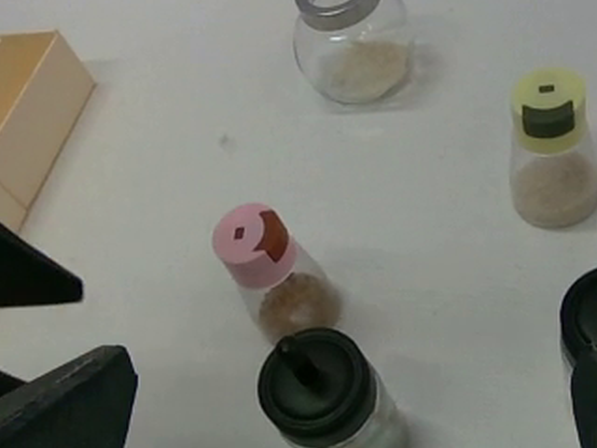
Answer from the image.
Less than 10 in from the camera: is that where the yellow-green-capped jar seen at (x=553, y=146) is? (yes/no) No
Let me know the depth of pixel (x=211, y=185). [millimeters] Pixel (x=211, y=185) sits about 653 mm away.
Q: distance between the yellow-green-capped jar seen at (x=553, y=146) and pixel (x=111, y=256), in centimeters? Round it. I get 38 cm.
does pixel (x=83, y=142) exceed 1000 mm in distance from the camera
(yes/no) No
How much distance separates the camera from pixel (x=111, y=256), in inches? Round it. I'd estimate 25 in.
